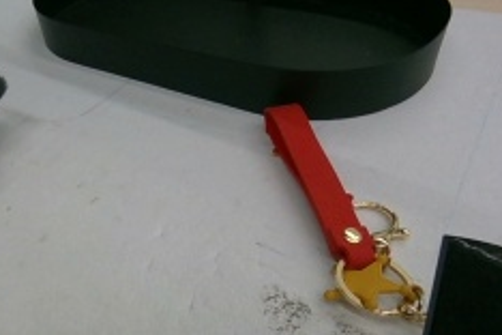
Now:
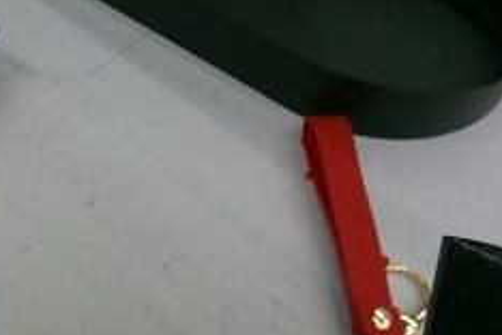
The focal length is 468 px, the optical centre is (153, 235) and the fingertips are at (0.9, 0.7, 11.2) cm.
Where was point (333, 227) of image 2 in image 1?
[300, 181]
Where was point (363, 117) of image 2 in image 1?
[316, 103]
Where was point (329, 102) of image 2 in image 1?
[283, 99]
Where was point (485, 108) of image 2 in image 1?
[418, 82]
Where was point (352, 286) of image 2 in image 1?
[322, 216]
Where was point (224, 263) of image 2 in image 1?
[212, 224]
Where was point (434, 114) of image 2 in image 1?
[372, 89]
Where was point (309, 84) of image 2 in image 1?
[264, 85]
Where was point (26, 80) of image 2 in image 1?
[33, 126]
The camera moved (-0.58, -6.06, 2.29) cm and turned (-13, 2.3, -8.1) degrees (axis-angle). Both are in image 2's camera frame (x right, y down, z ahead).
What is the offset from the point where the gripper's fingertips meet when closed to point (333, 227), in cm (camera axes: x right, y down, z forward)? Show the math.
Match in image 1: (300, 181)
Lens distortion: small
With the camera's turn undone = (300, 181) rotated by (13, -2.3, 8.1) degrees = (300, 92)
Shift in y = 92 - 227 = -135 px
Pixels from centre = 92 - 235 = -143 px
Depth = (focal length × move down - pixels from centre × move ahead) / shift = (468 × (-6.06) - (-143) × 2.29) / (-135) = (-2836.08 - (-327.47)) / (-135) = -2508.61 / (-135) = 18.6 cm
Right of the camera = (x - centre x) × depth / focal length = (333 - 153) × 18.6 / 468 = 7.2 cm
Down from the camera = (y - centre y) × depth / focal length = (227 - 235) × 18.6 / 468 = -0.3 cm
Offset = (right, down, depth) - fingertips = (7.2, -0.3, 18.6) - (0.9, 0.7, 11.2) = (6.3, -1.0, 7.4) cm
Between the fingers? no
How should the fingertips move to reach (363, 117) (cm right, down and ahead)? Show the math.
Match in image 1: (316, 103)
Lens distortion: small
With the camera's turn undone = (316, 103) rotated by (13, -2.3, 8.1) degrees = (335, 8)
Shift in y = 8 - 117 = -109 px
Pixels from centre = 8 - 235 = -227 px
Depth = (focal length × move down - pixels from centre × move ahead) / shift = (468 × (-6.06) - (-227) × 2.29) / (-109) = (-2836.08 - (-519.83)) / (-109) = -2316.25 / (-109) = 21.2 cm
Right of the camera = (x - centre x) × depth / focal length = (363 - 153) × 21.2 / 468 = 9.5 cm
Down from the camera = (y - centre y) × depth / focal length = (117 - 235) × 21.2 / 468 = -5.3 cm
Offset = (right, down, depth) - fingertips = (9.5, -5.3, 21.2) - (0.9, 0.7, 11.2) = (8.6, -6.0, 10.0) cm
Between the fingers? no
